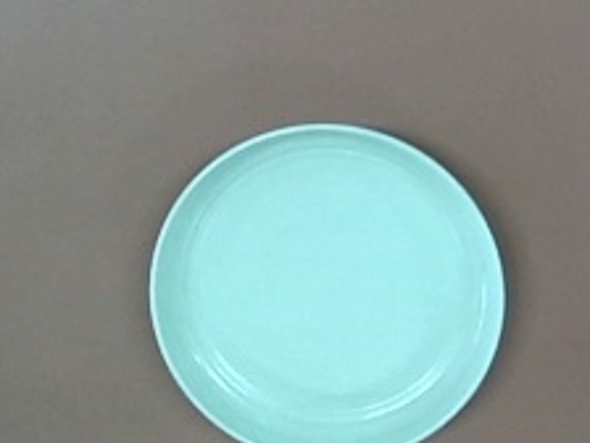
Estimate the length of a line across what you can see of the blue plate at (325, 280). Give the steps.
Real size ≈ 19.9 cm
Edge pixels: (151, 294), (504, 294)
Size in pixels = 504 - 151 = 353 px
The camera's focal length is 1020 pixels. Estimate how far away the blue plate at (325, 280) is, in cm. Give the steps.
Distance = focal length · real size / size in pixels = 1020 · 19.9 / 353 = 57.5 cm
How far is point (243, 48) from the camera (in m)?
0.571
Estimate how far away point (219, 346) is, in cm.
59.6
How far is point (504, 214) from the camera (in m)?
0.587
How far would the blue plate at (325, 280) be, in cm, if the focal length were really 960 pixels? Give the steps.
Distance = focal length · real size / size in pixels = 960 · 19.9 / 353 = 54.1 cm
